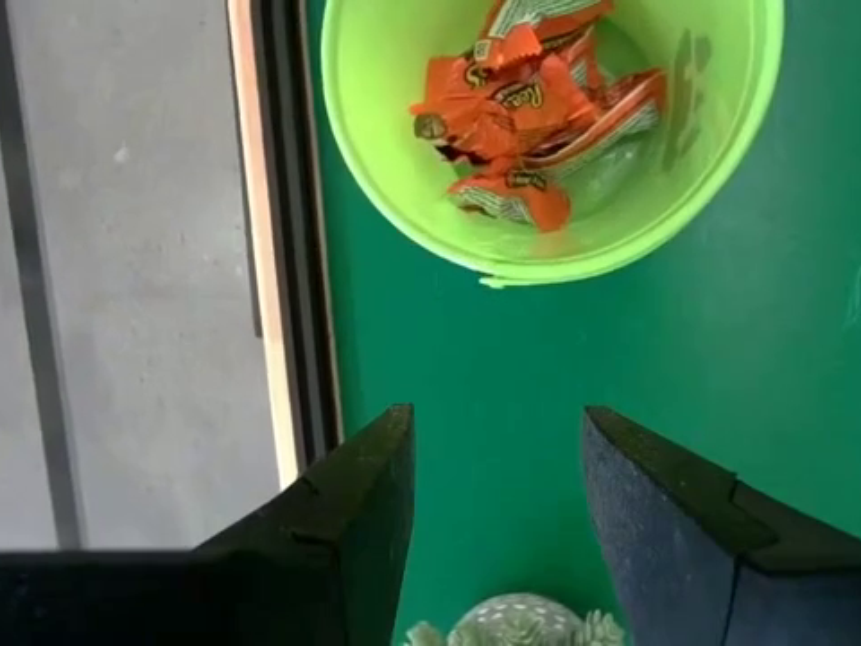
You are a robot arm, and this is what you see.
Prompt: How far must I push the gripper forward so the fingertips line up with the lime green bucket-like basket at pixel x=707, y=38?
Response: 14.5 cm

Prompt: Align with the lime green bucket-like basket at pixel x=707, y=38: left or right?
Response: right

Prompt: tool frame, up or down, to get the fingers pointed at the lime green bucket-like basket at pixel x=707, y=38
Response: up

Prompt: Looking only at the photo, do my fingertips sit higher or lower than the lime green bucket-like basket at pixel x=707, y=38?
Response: lower

